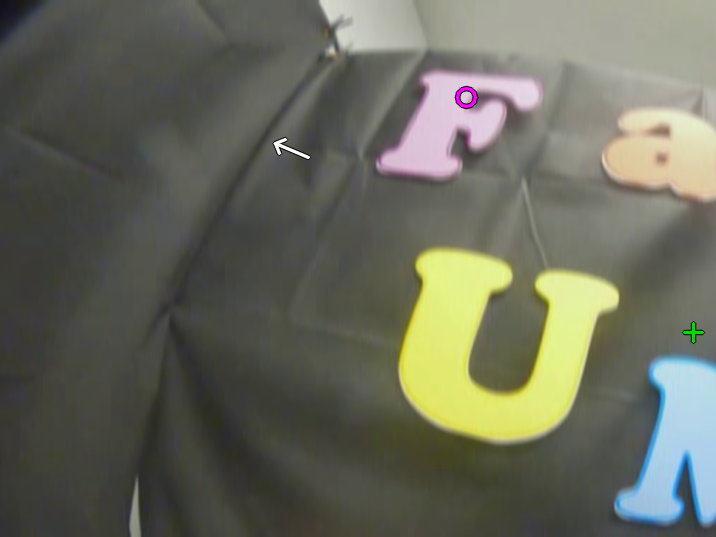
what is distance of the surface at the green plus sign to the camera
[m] 0.595 m
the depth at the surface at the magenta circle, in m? 0.962 m
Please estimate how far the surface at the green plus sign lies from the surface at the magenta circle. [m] 0.747 m
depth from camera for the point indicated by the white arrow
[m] 1.084 m
